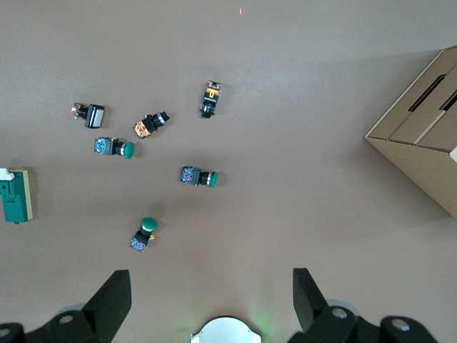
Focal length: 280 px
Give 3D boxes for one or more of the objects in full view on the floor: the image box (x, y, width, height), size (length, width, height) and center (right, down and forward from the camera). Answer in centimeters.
- small bottle: [94, 137, 41, 22]; [8.4, 3.8, 3.1]; [-25.1, -5.5, 61.6] cm
- small bottle: [181, 166, 36, 22]; [8.0, 3.8, 2.9]; [-6.6, 1.0, 63.1] cm

